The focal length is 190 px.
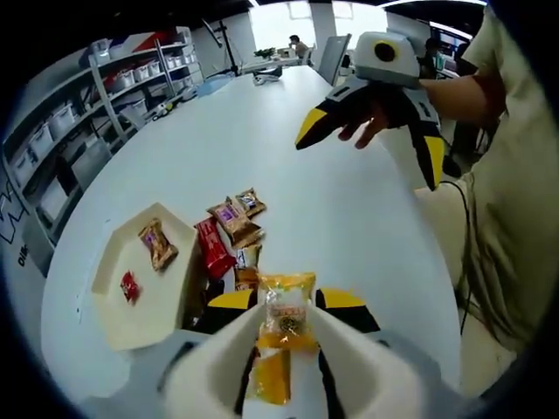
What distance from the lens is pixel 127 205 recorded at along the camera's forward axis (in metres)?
0.299

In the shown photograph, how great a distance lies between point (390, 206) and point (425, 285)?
106mm

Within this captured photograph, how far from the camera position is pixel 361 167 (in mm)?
255

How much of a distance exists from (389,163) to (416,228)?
123 mm

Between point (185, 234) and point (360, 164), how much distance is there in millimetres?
261

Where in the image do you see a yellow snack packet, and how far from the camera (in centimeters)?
(283, 319), 13.0 centimeters

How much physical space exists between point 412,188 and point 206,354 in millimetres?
280

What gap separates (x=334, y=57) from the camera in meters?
0.633

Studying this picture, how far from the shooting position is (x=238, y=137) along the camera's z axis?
38.1cm

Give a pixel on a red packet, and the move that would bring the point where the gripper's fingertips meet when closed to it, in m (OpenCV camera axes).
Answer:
(210, 249), offset (-0.077, -0.007, 0.060)

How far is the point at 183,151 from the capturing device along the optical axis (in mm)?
399

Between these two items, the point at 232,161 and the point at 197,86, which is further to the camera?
the point at 197,86

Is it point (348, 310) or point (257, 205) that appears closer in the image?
point (348, 310)

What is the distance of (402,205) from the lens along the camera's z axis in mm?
199

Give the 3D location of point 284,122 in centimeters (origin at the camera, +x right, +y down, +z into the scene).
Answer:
(0.1, -19.9, 39.4)

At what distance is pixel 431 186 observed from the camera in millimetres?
110

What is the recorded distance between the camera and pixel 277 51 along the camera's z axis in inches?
99.57

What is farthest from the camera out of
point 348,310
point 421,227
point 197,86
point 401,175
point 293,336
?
point 197,86

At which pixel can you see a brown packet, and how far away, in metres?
(157, 243), 0.190 metres

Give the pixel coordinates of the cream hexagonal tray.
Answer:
(118, 322)

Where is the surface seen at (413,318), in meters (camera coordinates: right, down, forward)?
(0.119, 0.100, 0.115)
